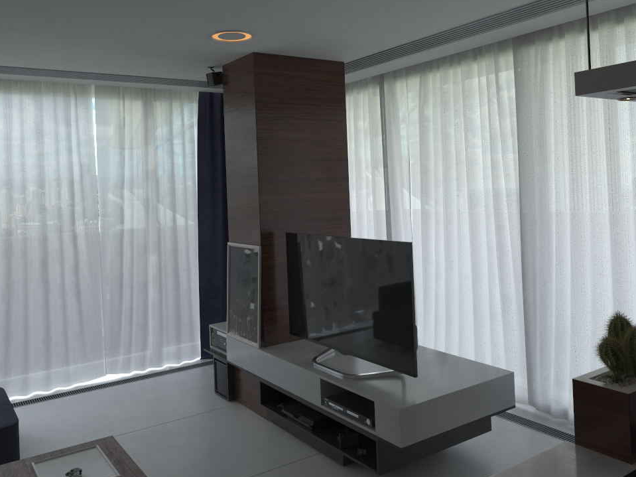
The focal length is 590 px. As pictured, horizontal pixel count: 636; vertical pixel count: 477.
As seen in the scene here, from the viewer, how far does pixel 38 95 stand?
185 inches

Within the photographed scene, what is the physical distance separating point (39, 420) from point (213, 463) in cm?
158

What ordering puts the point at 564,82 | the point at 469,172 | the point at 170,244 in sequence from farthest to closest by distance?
the point at 170,244
the point at 469,172
the point at 564,82

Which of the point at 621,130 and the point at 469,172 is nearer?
the point at 621,130

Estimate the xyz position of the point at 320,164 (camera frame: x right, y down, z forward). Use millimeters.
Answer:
(20, -553, 4324)

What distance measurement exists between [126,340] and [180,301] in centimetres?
58

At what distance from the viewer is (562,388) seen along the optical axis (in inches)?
156

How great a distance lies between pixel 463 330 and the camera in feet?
15.1

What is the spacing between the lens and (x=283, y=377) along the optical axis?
384 cm

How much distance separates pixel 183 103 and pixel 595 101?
3.55 m

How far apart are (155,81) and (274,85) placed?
1.36 meters

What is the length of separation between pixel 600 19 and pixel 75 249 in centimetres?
426

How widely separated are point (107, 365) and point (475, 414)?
331 centimetres

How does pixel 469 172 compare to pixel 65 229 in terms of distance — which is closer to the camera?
pixel 469 172

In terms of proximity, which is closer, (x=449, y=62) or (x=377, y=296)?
(x=377, y=296)

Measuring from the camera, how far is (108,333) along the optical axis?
5192 mm

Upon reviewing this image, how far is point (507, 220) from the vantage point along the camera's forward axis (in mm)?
4220

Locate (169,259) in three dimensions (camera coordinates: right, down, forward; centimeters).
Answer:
(-138, 19, 547)

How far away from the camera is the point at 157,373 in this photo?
5332mm

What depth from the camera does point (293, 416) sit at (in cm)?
378

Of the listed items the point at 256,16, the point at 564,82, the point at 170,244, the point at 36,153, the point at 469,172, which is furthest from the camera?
the point at 170,244

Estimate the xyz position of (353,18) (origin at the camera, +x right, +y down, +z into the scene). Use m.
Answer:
(0.20, -1.25, 3.25)

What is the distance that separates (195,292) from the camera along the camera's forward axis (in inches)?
223
